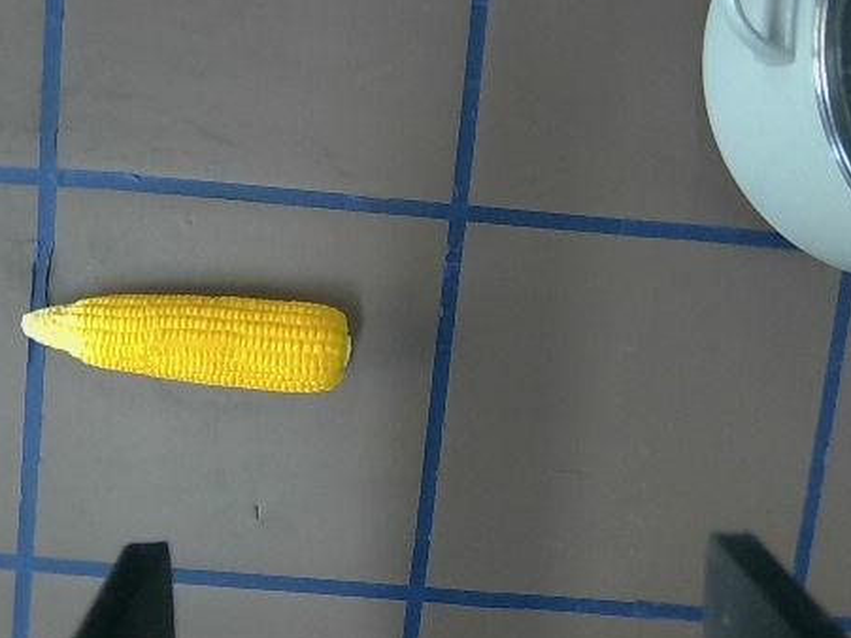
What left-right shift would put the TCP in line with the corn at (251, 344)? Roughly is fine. 0.07 meters left
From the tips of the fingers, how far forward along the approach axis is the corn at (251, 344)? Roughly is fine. 0.31 meters
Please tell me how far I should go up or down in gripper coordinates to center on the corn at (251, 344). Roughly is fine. 0.03 meters down
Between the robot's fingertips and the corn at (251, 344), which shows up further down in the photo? the robot's fingertips
